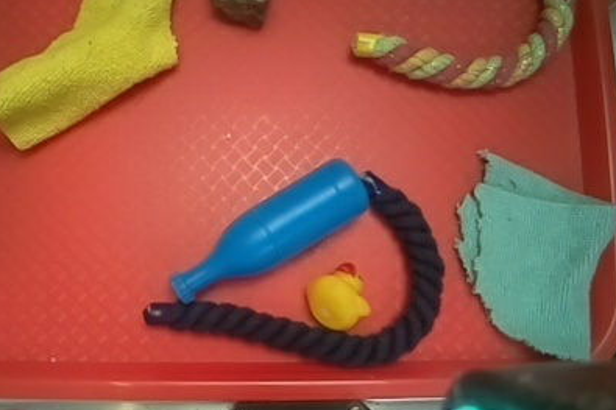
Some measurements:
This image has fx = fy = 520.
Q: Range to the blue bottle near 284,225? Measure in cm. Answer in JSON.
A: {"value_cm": 26.4}
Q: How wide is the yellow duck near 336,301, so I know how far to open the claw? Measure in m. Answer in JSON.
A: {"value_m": 0.032}
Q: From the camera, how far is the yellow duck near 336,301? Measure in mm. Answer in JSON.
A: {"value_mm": 268}
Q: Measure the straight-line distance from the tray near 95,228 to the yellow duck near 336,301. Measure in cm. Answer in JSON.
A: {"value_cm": 13.9}
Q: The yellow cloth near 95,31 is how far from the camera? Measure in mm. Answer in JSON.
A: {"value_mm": 267}
